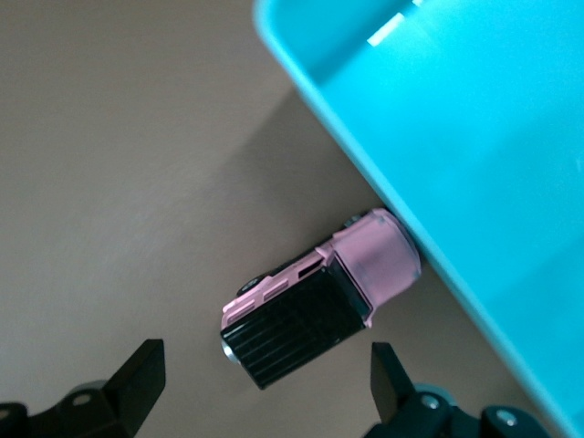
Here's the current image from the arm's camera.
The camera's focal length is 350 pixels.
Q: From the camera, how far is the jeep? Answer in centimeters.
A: 19.2 centimetres
